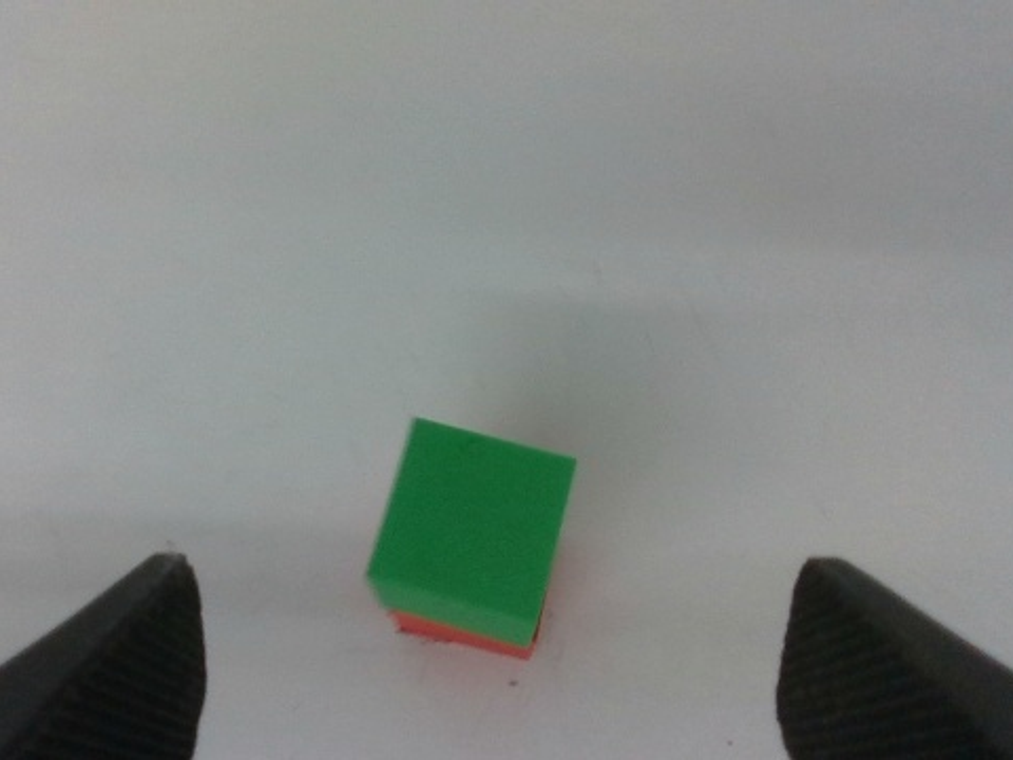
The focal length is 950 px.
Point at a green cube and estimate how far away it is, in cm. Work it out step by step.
Pixel: (473, 526)
Edges: (382, 518), (553, 558)
Span in pixels = √((553 - 382)² + (558 - 518)²) = 176 px
Physical span ≈ 5.1 cm
Depth = focal length × physical span / span in pixels = 950 × 5.1 / 176 = 27.5 cm
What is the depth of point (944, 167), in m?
0.432
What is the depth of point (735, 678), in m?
0.355
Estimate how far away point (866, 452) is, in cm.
38.5
